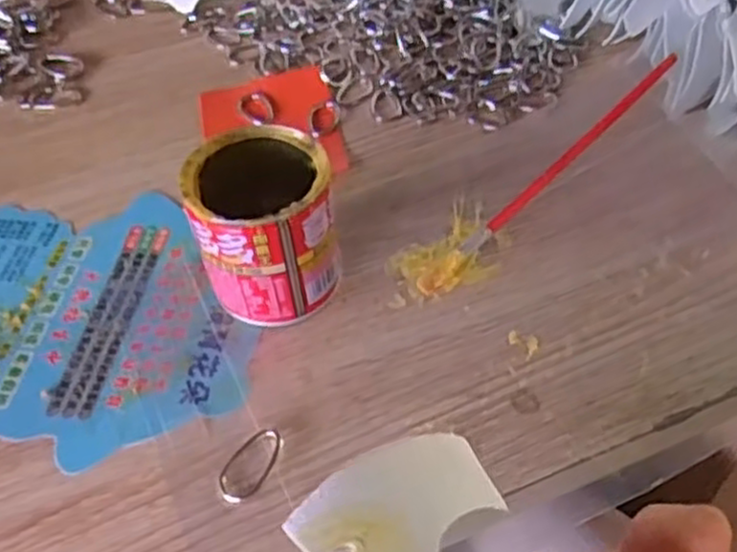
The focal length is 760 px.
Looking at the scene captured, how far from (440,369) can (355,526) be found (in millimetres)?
132

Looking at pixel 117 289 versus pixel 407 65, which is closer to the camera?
pixel 117 289

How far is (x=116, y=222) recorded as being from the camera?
416 mm

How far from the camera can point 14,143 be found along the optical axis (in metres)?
0.467

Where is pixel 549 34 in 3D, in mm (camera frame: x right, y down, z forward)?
(118, -156, 492)

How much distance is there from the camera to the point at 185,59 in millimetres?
514

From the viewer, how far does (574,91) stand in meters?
0.458

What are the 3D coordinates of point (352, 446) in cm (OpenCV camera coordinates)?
(-0.7, 7.3, 32.3)

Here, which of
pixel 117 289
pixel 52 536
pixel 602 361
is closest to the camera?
pixel 52 536

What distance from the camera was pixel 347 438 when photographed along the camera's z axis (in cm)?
32.5

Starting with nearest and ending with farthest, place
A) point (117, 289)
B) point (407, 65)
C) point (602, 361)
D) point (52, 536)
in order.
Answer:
1. point (52, 536)
2. point (602, 361)
3. point (117, 289)
4. point (407, 65)

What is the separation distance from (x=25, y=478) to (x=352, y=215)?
0.654 ft

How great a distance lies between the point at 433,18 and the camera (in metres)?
0.507

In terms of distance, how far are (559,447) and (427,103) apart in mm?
236

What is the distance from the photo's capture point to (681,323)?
356mm

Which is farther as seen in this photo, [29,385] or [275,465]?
[29,385]

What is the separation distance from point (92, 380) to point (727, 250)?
1.029 feet

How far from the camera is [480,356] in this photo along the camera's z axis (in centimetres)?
34.9

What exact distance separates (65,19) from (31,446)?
34.0cm

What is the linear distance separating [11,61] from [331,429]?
1.149 ft

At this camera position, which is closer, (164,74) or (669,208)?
(669,208)

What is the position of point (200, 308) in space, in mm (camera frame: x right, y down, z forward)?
(-82, 16, 374)

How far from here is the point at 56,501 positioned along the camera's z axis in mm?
311
